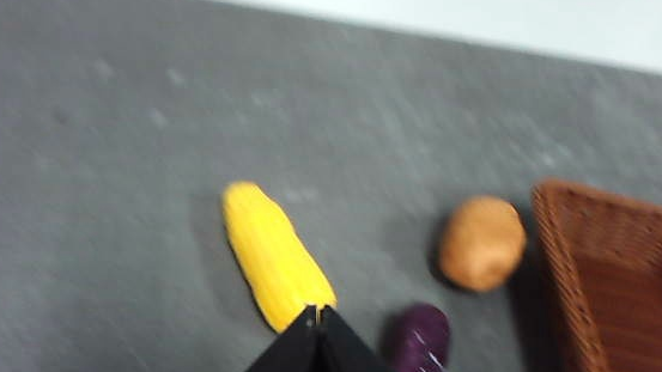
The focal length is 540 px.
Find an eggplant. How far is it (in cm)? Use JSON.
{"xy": [419, 347], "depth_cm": 33.0}
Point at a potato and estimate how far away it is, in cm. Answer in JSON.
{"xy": [483, 242], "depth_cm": 39.7}
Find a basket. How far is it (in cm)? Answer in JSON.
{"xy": [620, 309], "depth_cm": 45.7}
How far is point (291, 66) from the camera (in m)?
0.601
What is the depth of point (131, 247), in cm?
37.2
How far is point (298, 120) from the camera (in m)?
0.534
